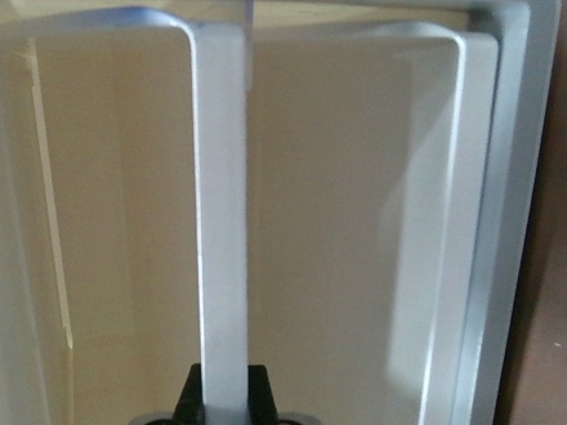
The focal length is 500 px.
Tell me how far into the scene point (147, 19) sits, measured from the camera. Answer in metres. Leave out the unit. 0.110
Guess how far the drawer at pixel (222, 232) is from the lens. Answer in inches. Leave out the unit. 4.6
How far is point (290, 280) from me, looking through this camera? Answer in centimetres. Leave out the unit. 24.5
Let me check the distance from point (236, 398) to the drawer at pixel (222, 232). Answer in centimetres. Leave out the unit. 4.6
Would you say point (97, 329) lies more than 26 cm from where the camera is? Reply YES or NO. YES
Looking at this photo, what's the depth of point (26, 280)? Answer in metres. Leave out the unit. 0.150
